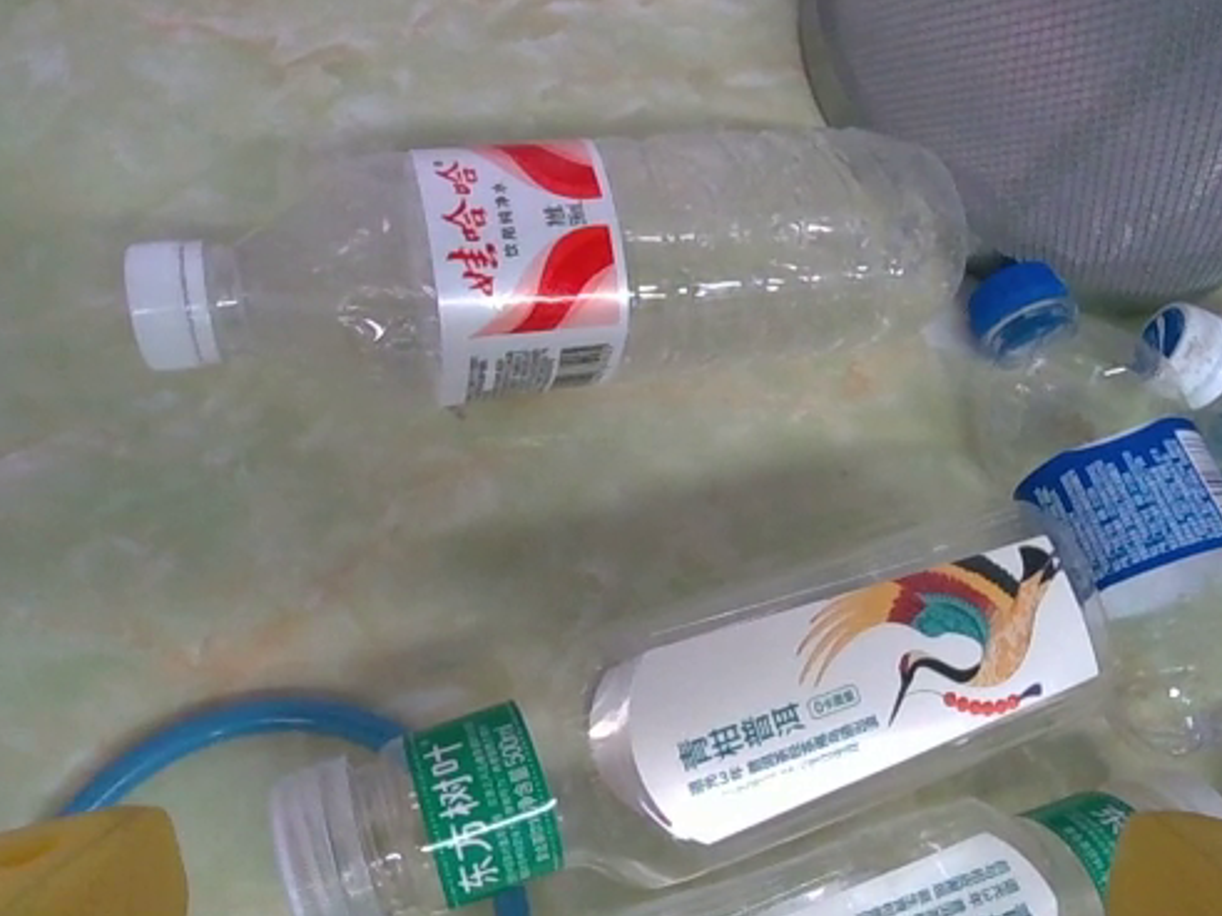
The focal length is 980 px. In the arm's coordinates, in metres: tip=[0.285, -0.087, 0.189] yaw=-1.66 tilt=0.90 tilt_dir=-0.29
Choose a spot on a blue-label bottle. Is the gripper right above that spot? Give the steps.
Blue-label bottle: pixel (1153, 531)
Where the gripper would land: (505, 831)
Error right in the picture ≈ 0.172 m
Error up in the picture ≈ 0.081 m
Picture right, in the arm's axes = (cos(yaw), sin(yaw)) = (cos(-1.66), sin(-1.66)) = (-0.089, -0.996)
Picture up, in the arm's axes = (-sin(yaw), cos(yaw)) = (0.996, -0.089)
Move = error right × picture right + error up × picture up = 0.172 × (-0.089, -0.996) + 0.081 × (0.996, -0.089) = (0.065, -0.179) m
Goal = tip + move = (0.285, -0.087) + (0.065, -0.179) = (0.350, -0.266) m
Distance to move = √(0.065² + (-0.179)²) = 0.190 m
Lined up (within 0.02 m)? 0.190 ≥ 0.02, so no
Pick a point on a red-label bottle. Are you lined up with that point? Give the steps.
Red-label bottle: pixel (518, 270)
Where the gripper would land: (505, 831)
Error right in the picture ≈ -0.006 m
Error up in the picture ≈ 0.130 m
Picture right, in the arm's axes = (cos(yaw), sin(yaw)) = (cos(-1.66), sin(-1.66)) = (-0.089, -0.996)
Picture up, in the arm's axes = (-sin(yaw), cos(yaw)) = (0.996, -0.089)
Move = error right × picture right + error up × picture up = -0.006 × (-0.089, -0.996) + 0.130 × (0.996, -0.089) = (0.130, -0.006) m
Goal = tip + move = (0.285, -0.087) + (0.130, -0.006) = (0.415, -0.093) m
Distance to move = √(0.130² + (-0.006)²) = 0.130 m
Lined up (within 0.02 m)? 0.130 ≥ 0.02, so no
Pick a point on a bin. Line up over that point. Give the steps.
Bin: pixel (1153, 70)
Where the gripper would land: (505, 831)
Error right in the picture ≈ 0.150 m
Error up in the picture ≈ 0.186 m
Picture right, in the arm's axes = (cos(yaw), sin(yaw)) = (cos(-1.66), sin(-1.66)) = (-0.089, -0.996)
Picture up, in the arm's axes = (-sin(yaw), cos(yaw)) = (0.996, -0.089)
Move = error right × picture right + error up × picture up = 0.150 × (-0.089, -0.996) + 0.186 × (0.996, -0.089) = (0.172, -0.166) m
Goal = tip + move = (0.285, -0.087) + (0.172, -0.166) = (0.457, -0.253) m
Distance to move = √(0.172² + (-0.166)²) = 0.239 m
Lined up already (within 0.02 m)? 0.239 ≥ 0.02, so no
